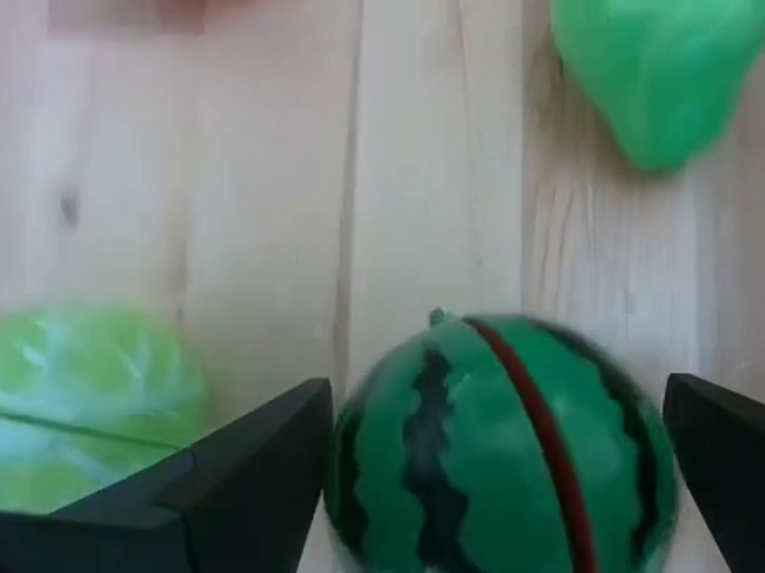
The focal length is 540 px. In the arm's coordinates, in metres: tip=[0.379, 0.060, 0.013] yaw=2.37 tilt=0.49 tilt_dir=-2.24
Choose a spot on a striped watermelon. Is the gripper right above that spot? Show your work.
Striped watermelon: pixel (495, 458)
Where the gripper would land: (501, 395)
Offset right in the image: about -0.002 m
Offset up in the image: about -0.008 m
Image right, in the arm's axes = (cos(yaw), sin(yaw)) = (cos(2.37), sin(2.37)) = (-0.717, 0.697)
Image up, in the arm's axes = (-sin(yaw), cos(yaw)) = (-0.697, -0.717)
Move = offset right * image right + offset up * image up = -0.002 * (-0.717, 0.697) + (-0.008) * (-0.697, -0.717) = (0.007, 0.004) m
Target = tip + move = (0.379, 0.060) + (0.007, 0.004) = (0.386, 0.064) m
Length of the move = sqrt(0.007^2 + 0.004^2) = 0.008 m
Lined up (within 0.02 m)? 0.008 < 0.02, so yes
